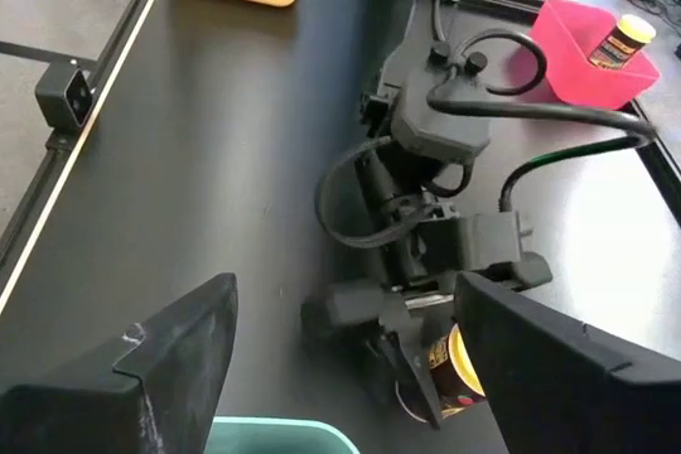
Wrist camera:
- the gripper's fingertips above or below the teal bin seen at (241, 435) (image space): Above.
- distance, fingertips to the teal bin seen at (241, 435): 0.18 m.
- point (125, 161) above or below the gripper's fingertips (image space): Above.
